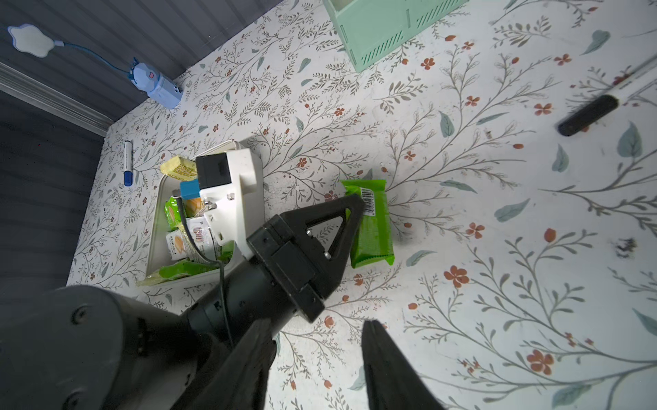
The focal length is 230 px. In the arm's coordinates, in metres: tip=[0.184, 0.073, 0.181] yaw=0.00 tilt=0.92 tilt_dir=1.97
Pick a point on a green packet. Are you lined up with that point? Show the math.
Green packet: at (373, 241)
Spot straight below the gripper: (395, 308)
Gap right in the picture ~ -0.005 m
Gap up in the picture ~ 0.058 m
Picture right, in the arm's axes = (cos(yaw), sin(yaw)) = (cos(0.00), sin(0.00)) = (1.000, 0.000)
Picture up, in the arm's axes = (-sin(yaw), cos(yaw)) = (0.000, 1.000)
Move = gap right * picture right + gap up * picture up = -0.005 * (1.000, 0.000) + 0.058 * (0.000, 1.000) = (-0.005, 0.058) m
Target = tip + move = (0.184, 0.073) + (-0.005, 0.058) = (0.179, 0.131) m
Distance to move = sqrt((-0.005)**2 + 0.058**2) = 0.058 m
Lined up (within 0.02 m)? 0.058 >= 0.02, so no
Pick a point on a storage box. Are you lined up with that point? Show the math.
Storage box: at (375, 24)
Spot straight below the gripper: (395, 308)
Gap right in the picture ~ 0.019 m, after correcting for the viewing angle (in raw pixels, the point is left of the landing spot)
Gap up in the picture ~ 0.323 m
Picture right, in the arm's axes = (cos(yaw), sin(yaw)) = (cos(0.00), sin(0.00)) = (1.000, 0.000)
Picture up, in the arm's axes = (-sin(yaw), cos(yaw)) = (0.000, 1.000)
Move = gap right * picture right + gap up * picture up = 0.019 * (1.000, 0.000) + 0.323 * (0.000, 1.000) = (0.019, 0.323) m
Target = tip + move = (0.184, 0.073) + (0.019, 0.323) = (0.203, 0.396) m
Distance to move = sqrt(0.019**2 + 0.323**2) = 0.324 m
Lined up (within 0.02 m)? 0.324 >= 0.02, so no
